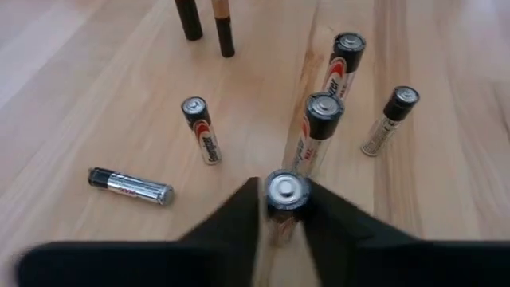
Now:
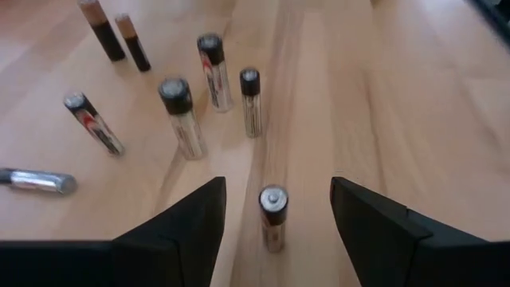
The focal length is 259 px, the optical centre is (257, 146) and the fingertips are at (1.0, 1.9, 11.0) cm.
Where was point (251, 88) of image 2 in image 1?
[399, 113]
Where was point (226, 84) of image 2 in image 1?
[346, 91]
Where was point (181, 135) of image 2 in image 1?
[307, 156]
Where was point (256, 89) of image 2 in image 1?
[403, 115]
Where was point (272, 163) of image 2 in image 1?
[399, 192]
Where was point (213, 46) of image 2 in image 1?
[355, 49]
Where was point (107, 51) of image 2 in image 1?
[185, 29]
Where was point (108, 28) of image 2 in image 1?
[192, 2]
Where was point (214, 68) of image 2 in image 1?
[345, 75]
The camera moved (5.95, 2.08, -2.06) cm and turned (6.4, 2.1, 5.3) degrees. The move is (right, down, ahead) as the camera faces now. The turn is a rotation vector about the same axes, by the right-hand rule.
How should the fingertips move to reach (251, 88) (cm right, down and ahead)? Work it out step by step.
Match in image 1: (399, 113)
Lens distortion: small
With the camera's turn undone = (399, 113) rotated by (-6.4, -2.1, -5.3) degrees = (383, 130)
Parallax in x = 383 - 251 = 132 px
Pixels from centre = 383 - 257 = 126 px
Depth = (focal length * move right - pixels from centre * move ahead) / parallax = (259 * 5.95 - 126 * (-2.06)) / 132 = (1541.05 - (-259.56)) / 132 = 1800.61 / 132 = 13.6 cm
Right of the camera = (x - centre x) * depth / focal length = (251 - 257) * 13.6 / 259 = -0.3 cm
Down from the camera = (y - centre y) * depth / focal length = (88 - 146) * 13.6 / 259 = -3.0 cm
Offset = (right, down, depth) - fingertips = (-0.3, -3.0, 13.6) - (1.0, 1.9, 11.0) = (-1.3, -4.9, 2.6) cm
Would the fingertips close on that exact spot? no
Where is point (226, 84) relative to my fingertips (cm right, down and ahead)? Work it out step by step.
Match in image 1: (346, 91)
Lens distortion: small
With the camera's turn undone = (346, 91) rotated by (-6.4, -2.1, -5.3) degrees = (330, 114)
Parallax in x = 330 - 226 = 104 px
Pixels from centre = 330 - 257 = 73 px
Depth = (focal length * move right - pixels from centre * move ahead) / parallax = (259 * 5.95 - 73 * (-2.06)) / 104 = (1541.05 - (-150.38)) / 104 = 1691.43 / 104 = 16.3 cm
Right of the camera = (x - centre x) * depth / focal length = (226 - 257) * 16.3 / 259 = -2.0 cm
Down from the camera = (y - centre y) * depth / focal length = (84 - 146) * 16.3 / 259 = -3.9 cm
Offset = (right, down, depth) - fingertips = (-2.0, -3.9, 16.3) - (1.0, 1.9, 11.0) = (-3.0, -5.8, 5.3) cm
Would the fingertips close on that exact spot? no
